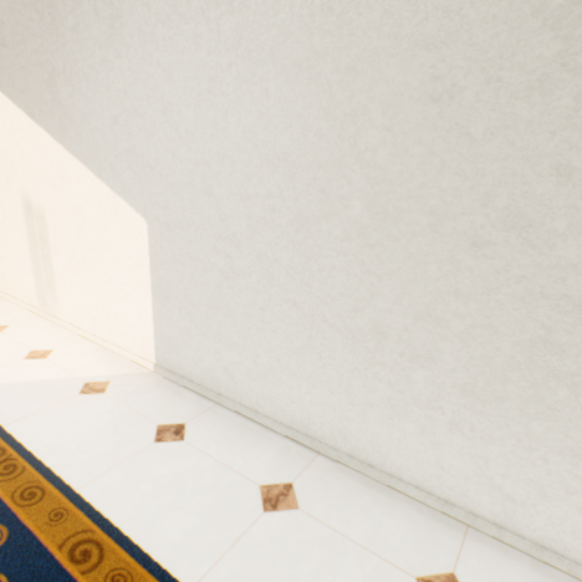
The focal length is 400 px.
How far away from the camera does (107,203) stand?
108 inches

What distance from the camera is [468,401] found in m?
1.64

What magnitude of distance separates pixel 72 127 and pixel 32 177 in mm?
777

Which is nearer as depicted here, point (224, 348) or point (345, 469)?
point (345, 469)

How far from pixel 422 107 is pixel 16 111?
320 cm

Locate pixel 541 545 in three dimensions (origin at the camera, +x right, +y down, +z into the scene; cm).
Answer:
(101, 103, 159)

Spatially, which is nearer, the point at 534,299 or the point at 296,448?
the point at 534,299

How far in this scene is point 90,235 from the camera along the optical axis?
2.95m

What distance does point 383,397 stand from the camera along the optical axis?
73.0 inches

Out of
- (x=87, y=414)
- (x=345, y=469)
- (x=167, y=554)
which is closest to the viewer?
(x=167, y=554)

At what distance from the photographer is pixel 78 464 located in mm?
1921

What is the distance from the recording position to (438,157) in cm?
152

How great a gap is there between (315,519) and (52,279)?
2.99 metres

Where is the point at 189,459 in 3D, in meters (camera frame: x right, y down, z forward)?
(-0.52, 0.87, 2.01)

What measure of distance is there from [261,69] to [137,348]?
2.06 metres

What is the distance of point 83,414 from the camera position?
2.30 meters

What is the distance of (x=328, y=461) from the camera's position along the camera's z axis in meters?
2.06

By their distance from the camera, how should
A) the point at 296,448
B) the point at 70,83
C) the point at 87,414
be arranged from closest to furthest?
1. the point at 296,448
2. the point at 87,414
3. the point at 70,83

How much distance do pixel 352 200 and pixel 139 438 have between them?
1.67m

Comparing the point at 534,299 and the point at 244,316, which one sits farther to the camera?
the point at 244,316

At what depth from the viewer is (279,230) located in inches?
78.2

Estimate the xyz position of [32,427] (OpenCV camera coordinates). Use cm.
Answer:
(-145, 77, 217)

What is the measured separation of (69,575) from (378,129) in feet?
6.70
